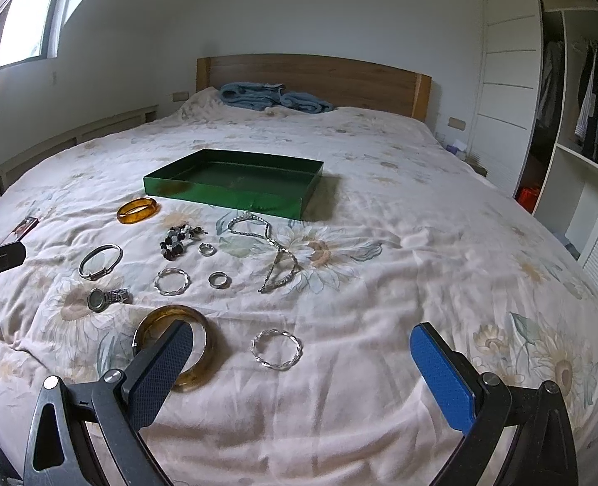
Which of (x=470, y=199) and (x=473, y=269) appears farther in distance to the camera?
(x=470, y=199)

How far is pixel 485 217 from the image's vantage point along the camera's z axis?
45.3cm

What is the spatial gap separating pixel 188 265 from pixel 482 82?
2.435 m

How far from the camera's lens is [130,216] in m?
0.341

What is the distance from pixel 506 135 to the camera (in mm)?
1239

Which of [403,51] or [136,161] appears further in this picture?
[403,51]

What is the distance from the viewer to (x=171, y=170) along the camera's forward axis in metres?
0.472

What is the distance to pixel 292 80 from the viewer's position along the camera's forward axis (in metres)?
1.649

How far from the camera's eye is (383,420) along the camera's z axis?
146 millimetres

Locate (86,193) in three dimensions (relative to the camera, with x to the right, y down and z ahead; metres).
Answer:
(-0.473, -0.113, 0.419)

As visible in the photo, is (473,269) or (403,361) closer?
(403,361)

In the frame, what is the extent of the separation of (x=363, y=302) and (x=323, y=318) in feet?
0.147

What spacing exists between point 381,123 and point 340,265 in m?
1.397

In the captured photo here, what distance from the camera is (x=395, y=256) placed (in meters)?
0.308

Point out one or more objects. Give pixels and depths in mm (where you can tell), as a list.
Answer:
- twisted bracelet (171, 282)
- brown bangle (205, 338)
- watch (107, 297): 212 mm
- green tray (230, 197): 377 mm
- blue blanket (275, 98): 1465 mm
- silver necklace (271, 242)

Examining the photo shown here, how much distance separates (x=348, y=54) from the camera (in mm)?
1542

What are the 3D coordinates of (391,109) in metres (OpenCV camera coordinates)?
(0.700, -1.013, 1.671)

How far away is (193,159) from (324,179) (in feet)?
1.004
